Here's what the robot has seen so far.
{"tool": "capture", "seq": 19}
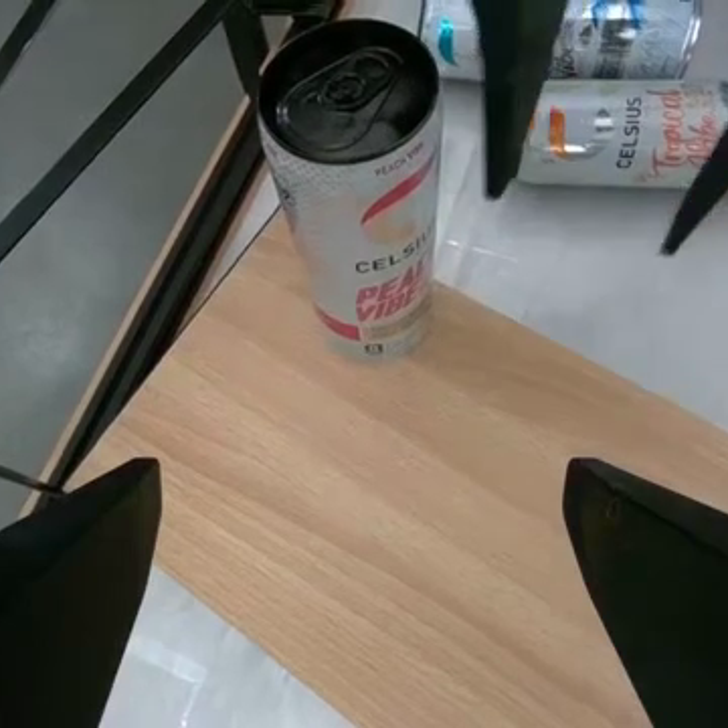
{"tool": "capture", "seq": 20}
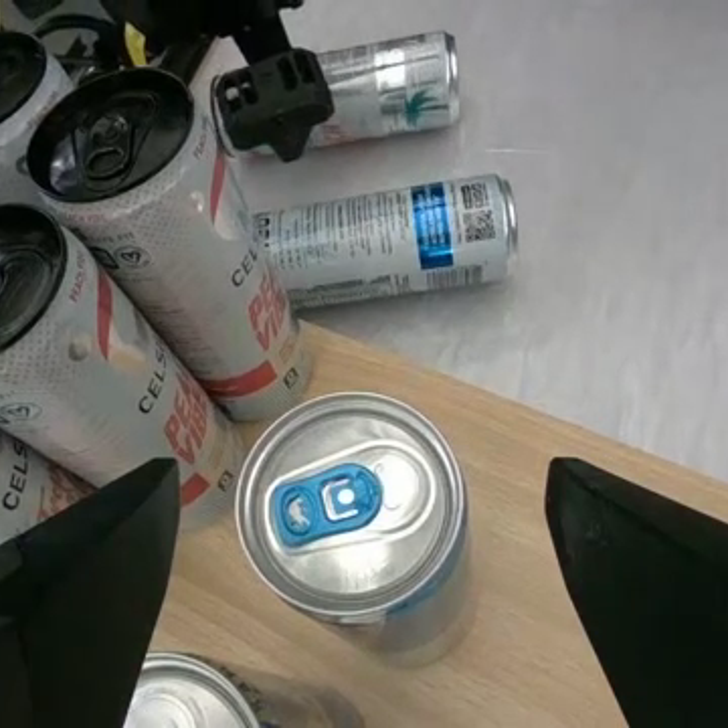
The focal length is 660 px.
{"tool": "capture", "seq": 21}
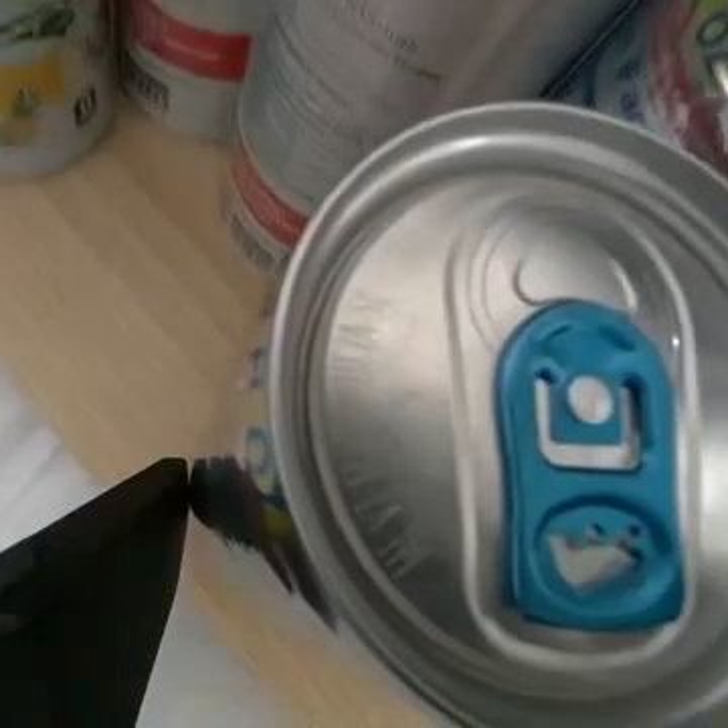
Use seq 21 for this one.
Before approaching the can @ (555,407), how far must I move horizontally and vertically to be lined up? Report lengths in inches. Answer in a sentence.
Along its own axes, the gripper should go toward the can @ (555,407) by 0.5 inches to the right and 1.3 inches up.
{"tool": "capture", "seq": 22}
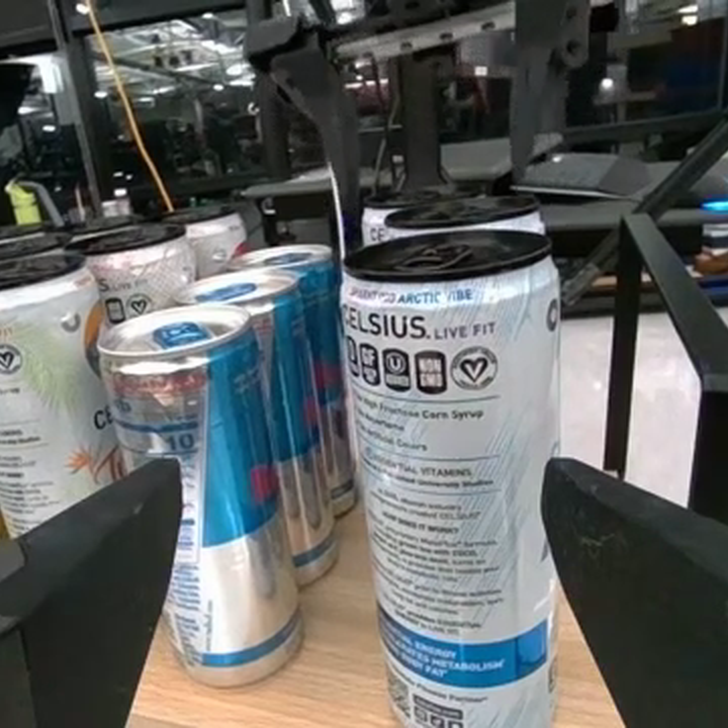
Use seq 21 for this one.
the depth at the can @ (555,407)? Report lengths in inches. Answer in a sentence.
Judging by eye, the can @ (555,407) is 2.3 inches from the camera.
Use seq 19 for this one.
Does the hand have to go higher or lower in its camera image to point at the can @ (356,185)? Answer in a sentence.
The gripper, to aim squarely at the can @ (356,185), must move in the image up.
